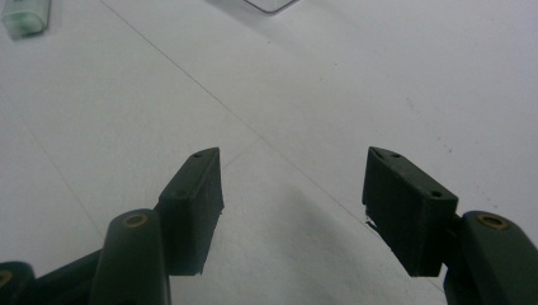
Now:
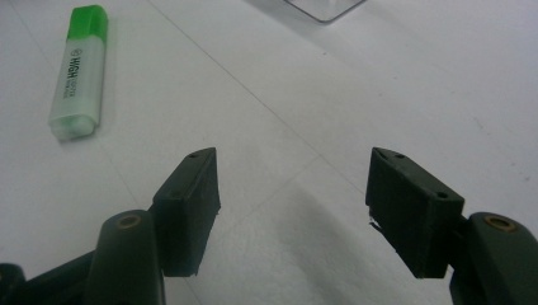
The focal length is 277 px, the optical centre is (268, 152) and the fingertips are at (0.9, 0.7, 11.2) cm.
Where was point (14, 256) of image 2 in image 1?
out of view
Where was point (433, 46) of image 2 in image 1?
[370, 34]
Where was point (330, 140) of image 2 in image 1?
[272, 123]
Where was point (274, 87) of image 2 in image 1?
[219, 74]
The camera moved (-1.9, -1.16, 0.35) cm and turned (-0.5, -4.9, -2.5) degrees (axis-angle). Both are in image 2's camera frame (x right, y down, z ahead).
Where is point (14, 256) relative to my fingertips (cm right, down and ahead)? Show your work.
Match in image 1: out of view, so can't triangulate
Estimated depth ≈ 13.5 cm
Right of the camera = (x - centre x) × depth / focal length = (14 - 268) × 13.5 / 277 = -12.4 cm
Down from the camera = (y - centre y) × depth / focal length = (256 - 152) × 13.5 / 277 = 5.1 cm
From the fingertips = (right, down, depth) - fingertips = (-12.4, 5.1, 13.5) - (0.9, 0.7, 11.2) = (-13.3, 4.4, 2.3) cm
If I closed now, would that point be between the fingertips? no
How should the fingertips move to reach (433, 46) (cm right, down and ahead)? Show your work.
Match in image 1: (370, 34)
Lens distortion: small
Corrected for the turn = (370, 34) rotated by (0.5, 4.9, 2.5) degrees = (404, 32)
Shift in x = 404 - 433 = -29 px
Pixels from centre = 404 - 268 = 136 px
Depth = (focal length × move right - pixels from centre × move ahead) / shift = (277 × (-1.9) - 136 × 0.35) / (-29) = (-526.3 - 47.6) / (-29) = -573.9 / (-29) = 19.8 cm
Right of the camera = (x - centre x) × depth / focal length = (433 - 268) × 19.8 / 277 = 11.8 cm
Down from the camera = (y - centre y) × depth / focal length = (46 - 152) × 19.8 / 277 = -7.6 cm
From the fingertips = (right, down, depth) - fingertips = (11.8, -7.6, 19.8) - (0.9, 0.7, 11.2) = (10.9, -8.3, 8.6) cm
If I closed now, would that point be between the fingertips? no
